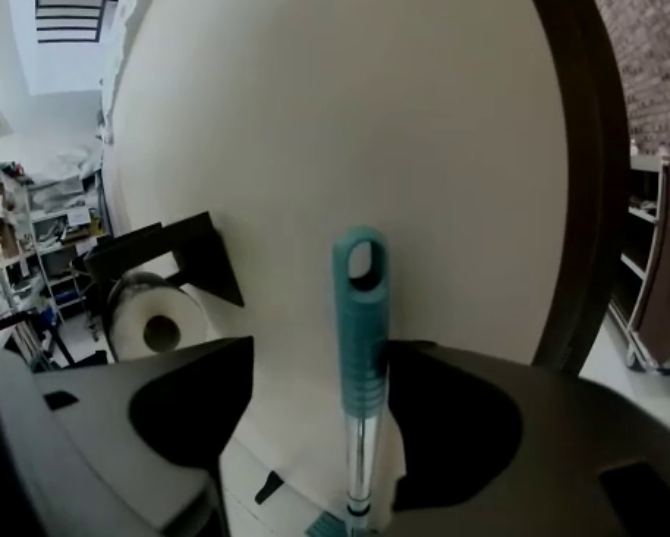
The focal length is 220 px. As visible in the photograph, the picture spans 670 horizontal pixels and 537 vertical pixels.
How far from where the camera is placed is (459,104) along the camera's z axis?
0.06 m

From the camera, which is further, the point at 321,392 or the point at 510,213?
the point at 321,392

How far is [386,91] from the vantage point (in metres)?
0.07

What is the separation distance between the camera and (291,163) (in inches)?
4.29

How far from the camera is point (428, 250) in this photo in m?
0.09

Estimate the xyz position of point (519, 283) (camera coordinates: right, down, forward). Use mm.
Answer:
(74, 8, 76)

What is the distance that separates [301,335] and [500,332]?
5.04 inches

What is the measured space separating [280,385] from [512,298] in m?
0.23

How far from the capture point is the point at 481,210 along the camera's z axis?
74mm

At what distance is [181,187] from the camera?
0.19 metres

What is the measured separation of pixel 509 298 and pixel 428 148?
2.72 inches

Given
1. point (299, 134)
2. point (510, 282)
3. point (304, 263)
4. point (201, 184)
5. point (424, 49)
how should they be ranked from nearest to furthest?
point (424, 49) < point (510, 282) < point (299, 134) < point (304, 263) < point (201, 184)

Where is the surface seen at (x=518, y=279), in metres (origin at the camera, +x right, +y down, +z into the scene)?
(0.073, 0.007, 0.076)

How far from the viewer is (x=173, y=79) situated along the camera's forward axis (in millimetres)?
140

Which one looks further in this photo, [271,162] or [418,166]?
[271,162]

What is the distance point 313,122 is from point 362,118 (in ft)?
0.09

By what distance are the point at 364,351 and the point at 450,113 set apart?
9.8 centimetres

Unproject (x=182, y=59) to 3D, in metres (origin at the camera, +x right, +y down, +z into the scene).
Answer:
(-0.141, -0.190, 0.122)

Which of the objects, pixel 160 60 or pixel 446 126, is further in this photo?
pixel 160 60

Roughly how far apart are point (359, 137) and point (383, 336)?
3.45 inches

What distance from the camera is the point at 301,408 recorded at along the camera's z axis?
225mm

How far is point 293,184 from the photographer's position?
114 millimetres

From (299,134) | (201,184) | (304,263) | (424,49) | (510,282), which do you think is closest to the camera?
(424,49)
